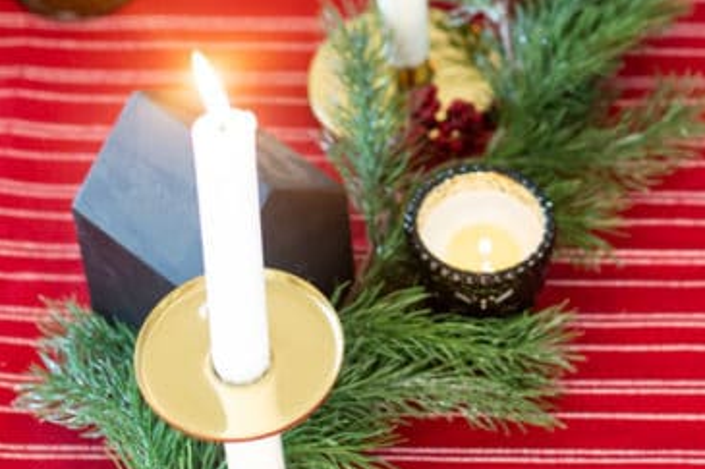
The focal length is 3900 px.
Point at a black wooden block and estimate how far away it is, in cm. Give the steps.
Location: (167, 222)
Endpoints: (72, 207), (348, 219)
Apparent size = √((348 − 72)² + (219 − 207)²) = 276 px
Real size ≈ 13.8 cm
Distance from the camera = focal length × real size ÷ apparent size = 3900 × 13.8 ÷ 276 = 195.0 cm
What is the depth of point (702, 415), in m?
1.978
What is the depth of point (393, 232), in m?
1.988
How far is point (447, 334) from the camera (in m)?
1.954
